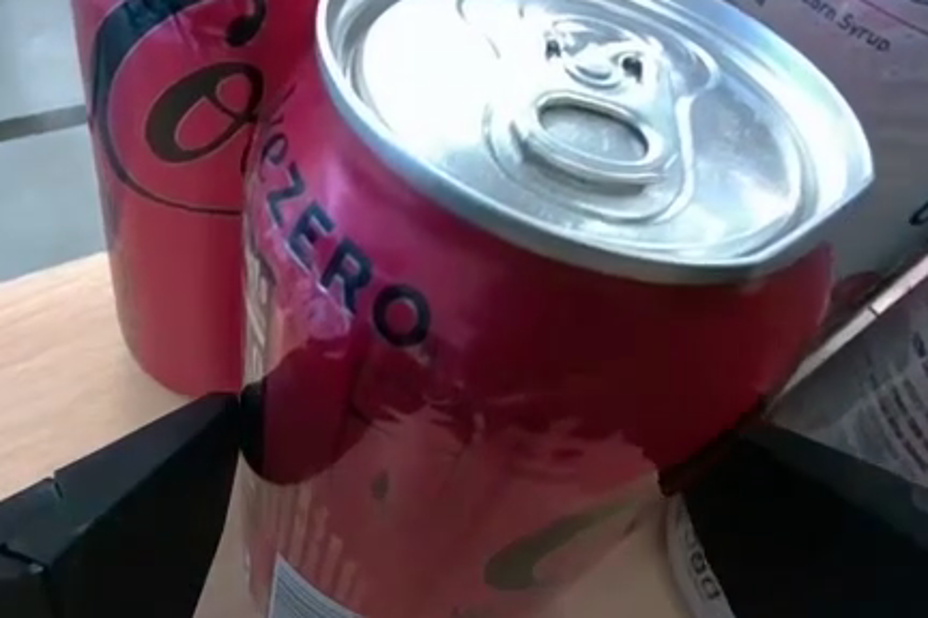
### How far from the tips of my gripper is the red Coke Zero can at pixel [525, 363]?
a. 4.7 centimetres
b. 10.1 centimetres
a

